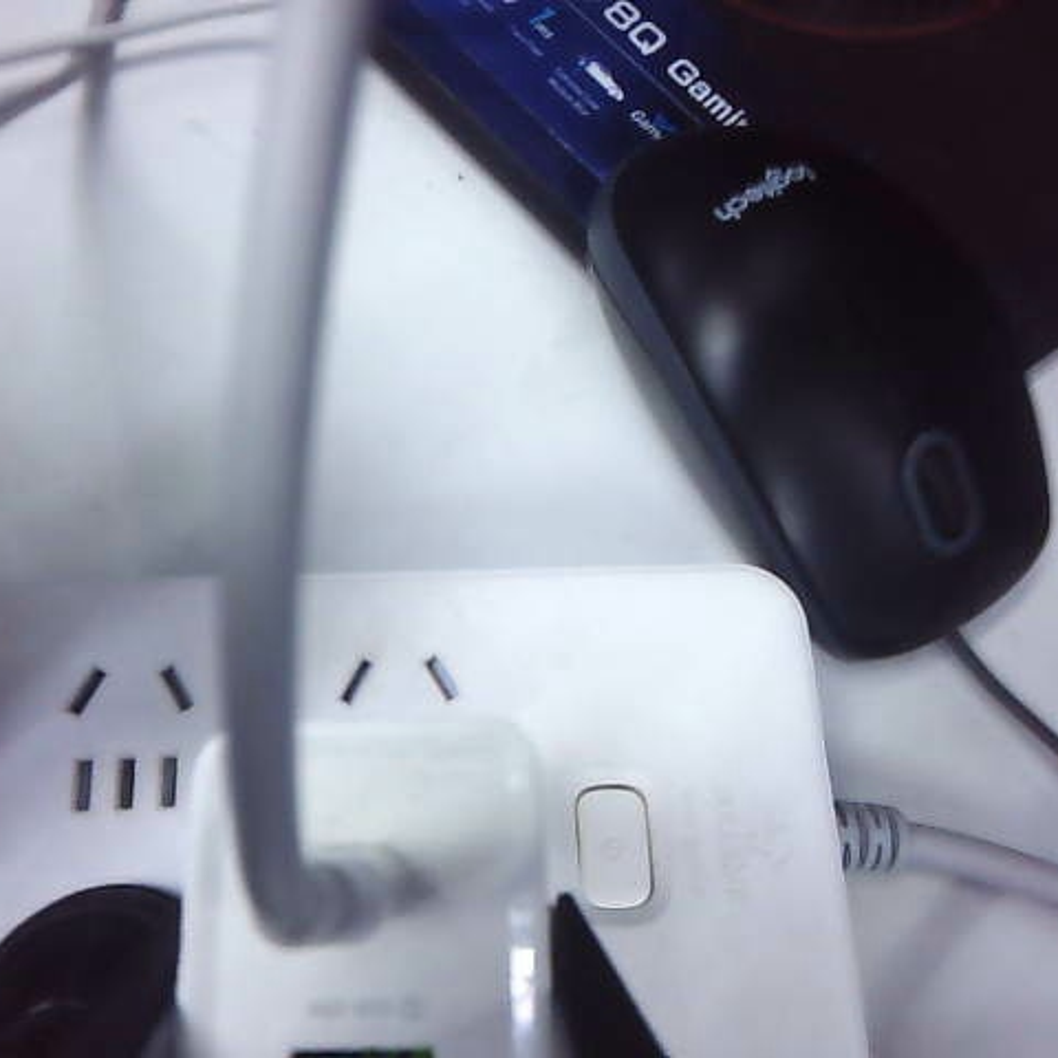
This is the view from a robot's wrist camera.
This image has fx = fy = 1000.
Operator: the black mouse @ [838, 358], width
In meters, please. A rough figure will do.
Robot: My estimate is 0.06 meters.
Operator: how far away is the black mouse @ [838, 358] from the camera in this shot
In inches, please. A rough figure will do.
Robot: 7 inches from the camera.
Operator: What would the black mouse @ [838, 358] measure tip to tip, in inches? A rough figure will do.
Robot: Roughly 4 inches at its longest.
